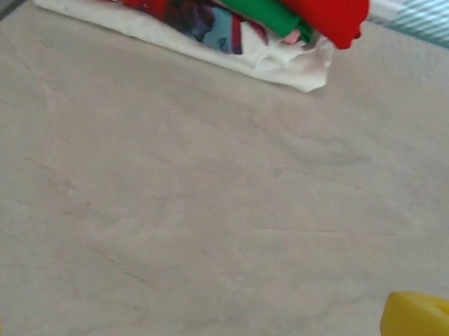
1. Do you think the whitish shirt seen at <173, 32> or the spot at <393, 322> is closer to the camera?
The spot at <393, 322>.
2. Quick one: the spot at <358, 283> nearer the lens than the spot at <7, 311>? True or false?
False.
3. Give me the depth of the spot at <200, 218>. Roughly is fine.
24 centimeters.
